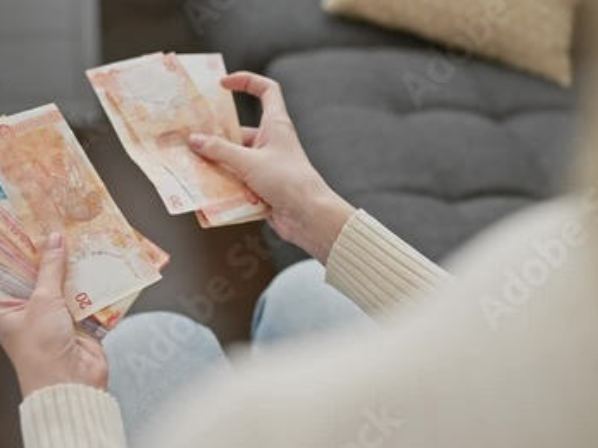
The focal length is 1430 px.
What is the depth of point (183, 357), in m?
1.026
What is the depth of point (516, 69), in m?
1.371
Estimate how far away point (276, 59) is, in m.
1.342
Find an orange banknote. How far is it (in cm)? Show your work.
Location: (66, 207)
Endpoints: (7, 118), (126, 297)
Apparent span = √((126 − 7)² + (297 − 118)²) = 215 px
True span ≈ 15.0 cm
Distance = focal length × true span / apparent span = 1430 × 15.0 / 215 = 99.8 cm
